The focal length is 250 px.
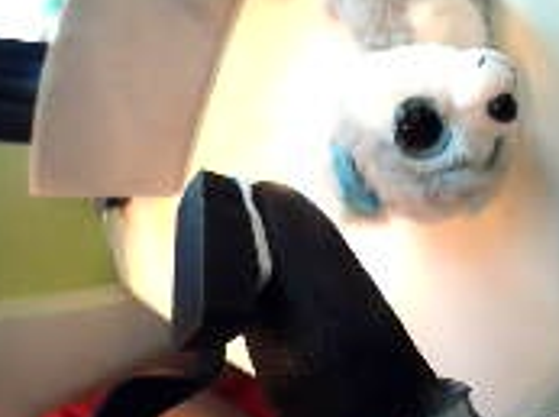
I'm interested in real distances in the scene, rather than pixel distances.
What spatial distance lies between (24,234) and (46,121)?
0.397 metres

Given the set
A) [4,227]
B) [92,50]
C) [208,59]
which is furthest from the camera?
[4,227]

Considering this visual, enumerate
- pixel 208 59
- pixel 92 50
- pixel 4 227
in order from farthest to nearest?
pixel 4 227
pixel 208 59
pixel 92 50

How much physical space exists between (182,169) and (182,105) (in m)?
0.079

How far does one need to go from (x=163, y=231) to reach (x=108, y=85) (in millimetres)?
205

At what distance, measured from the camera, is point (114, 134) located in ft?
0.648

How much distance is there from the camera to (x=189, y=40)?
191 millimetres

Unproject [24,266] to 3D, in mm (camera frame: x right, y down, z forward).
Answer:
(-501, 154, 347)

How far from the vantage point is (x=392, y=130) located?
8.1cm

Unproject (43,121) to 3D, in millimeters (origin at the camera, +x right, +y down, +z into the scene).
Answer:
(-200, -66, 144)

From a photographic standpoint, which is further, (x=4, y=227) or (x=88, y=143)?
(x=4, y=227)

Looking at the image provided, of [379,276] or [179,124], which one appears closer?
[379,276]

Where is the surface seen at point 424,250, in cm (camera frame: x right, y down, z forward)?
(9.1, 2.9, 15.1)

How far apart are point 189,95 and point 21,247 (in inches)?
19.20

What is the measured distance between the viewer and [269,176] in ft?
0.693

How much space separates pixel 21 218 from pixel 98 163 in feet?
1.226

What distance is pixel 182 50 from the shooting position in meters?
0.194

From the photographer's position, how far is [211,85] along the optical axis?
0.240m

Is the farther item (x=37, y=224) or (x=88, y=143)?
(x=37, y=224)

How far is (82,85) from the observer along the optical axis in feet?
0.496

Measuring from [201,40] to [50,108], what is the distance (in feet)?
0.523

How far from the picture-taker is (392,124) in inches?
3.15

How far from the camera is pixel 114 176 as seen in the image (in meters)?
0.222
